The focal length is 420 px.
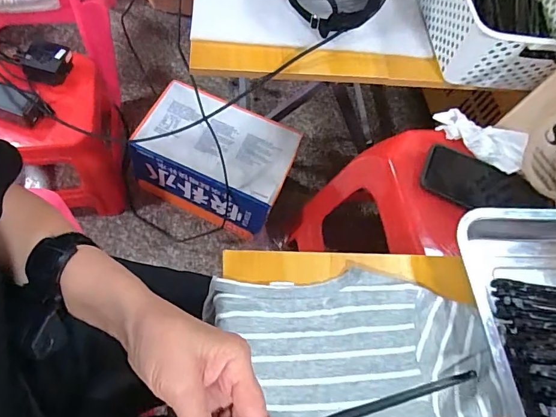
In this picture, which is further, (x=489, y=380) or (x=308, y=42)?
(x=308, y=42)

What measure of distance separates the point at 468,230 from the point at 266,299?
22.0 cm

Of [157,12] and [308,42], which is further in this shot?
[157,12]

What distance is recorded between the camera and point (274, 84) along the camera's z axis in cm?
120.2

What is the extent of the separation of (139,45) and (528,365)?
1158 mm

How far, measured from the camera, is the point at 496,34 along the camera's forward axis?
0.559 m

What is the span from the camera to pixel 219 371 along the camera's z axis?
0.307 metres

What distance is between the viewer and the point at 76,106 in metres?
0.764

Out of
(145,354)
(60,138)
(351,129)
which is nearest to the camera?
(145,354)

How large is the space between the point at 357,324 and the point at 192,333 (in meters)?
0.187

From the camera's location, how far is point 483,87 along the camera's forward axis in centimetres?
65.8

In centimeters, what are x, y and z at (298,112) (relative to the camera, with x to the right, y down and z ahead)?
(5.5, -27.6, 120.1)

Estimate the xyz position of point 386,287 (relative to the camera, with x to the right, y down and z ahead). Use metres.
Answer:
(0.103, 0.075, 0.451)

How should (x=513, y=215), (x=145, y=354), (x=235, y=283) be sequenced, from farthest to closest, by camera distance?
(x=513, y=215) > (x=235, y=283) > (x=145, y=354)

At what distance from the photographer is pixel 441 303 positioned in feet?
1.485

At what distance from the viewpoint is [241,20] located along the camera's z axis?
702 millimetres

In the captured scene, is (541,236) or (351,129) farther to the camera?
(351,129)

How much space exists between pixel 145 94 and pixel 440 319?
0.945 m

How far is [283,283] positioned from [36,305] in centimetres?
22.4

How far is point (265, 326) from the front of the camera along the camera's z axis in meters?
0.415

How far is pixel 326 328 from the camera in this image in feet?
1.402

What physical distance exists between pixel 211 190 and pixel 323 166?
0.377 meters

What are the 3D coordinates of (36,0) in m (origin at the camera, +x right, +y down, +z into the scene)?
(-0.486, -0.417, 0.744)
